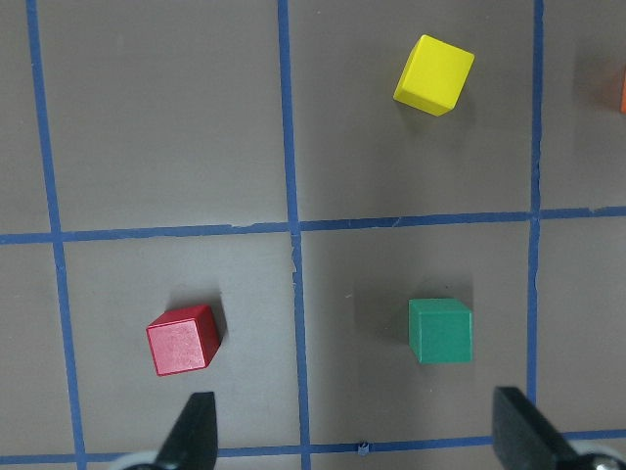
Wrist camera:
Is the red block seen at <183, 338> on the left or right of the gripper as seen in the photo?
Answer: The red block seen at <183, 338>? left.
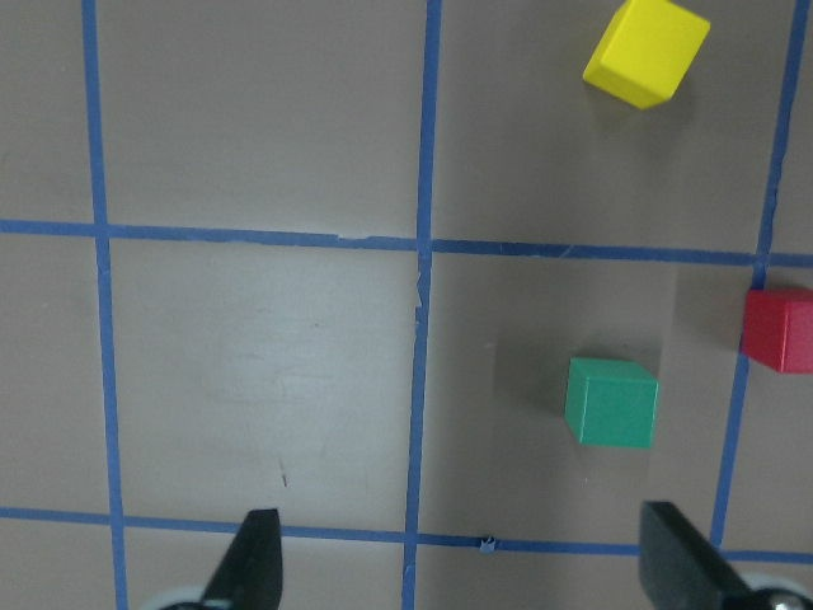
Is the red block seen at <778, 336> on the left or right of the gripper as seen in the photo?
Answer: The red block seen at <778, 336>? right.
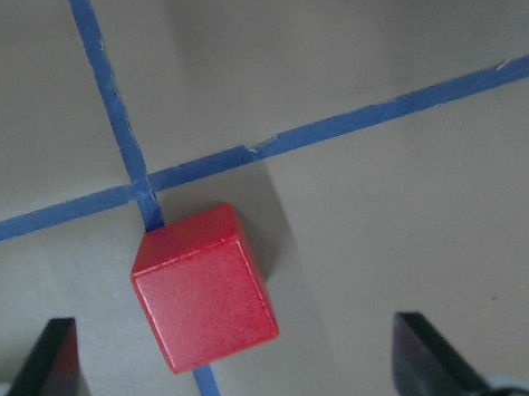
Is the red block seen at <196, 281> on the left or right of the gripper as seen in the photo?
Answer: The red block seen at <196, 281>? left.
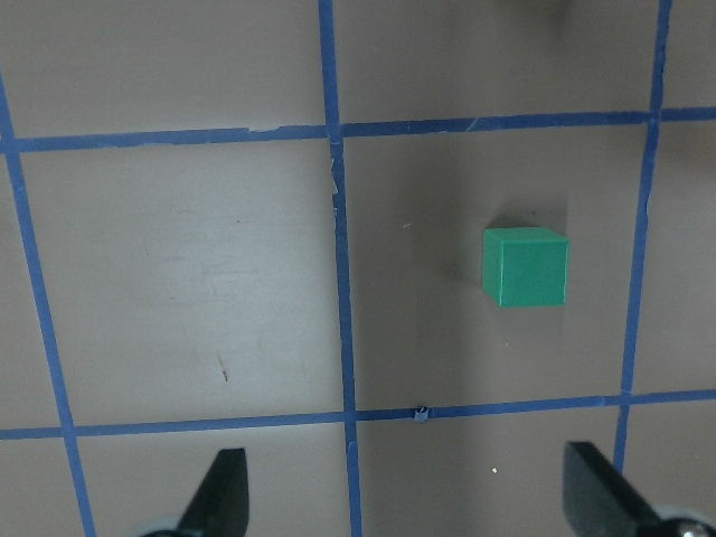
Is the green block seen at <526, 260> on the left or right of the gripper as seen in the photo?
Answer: The green block seen at <526, 260>? right.
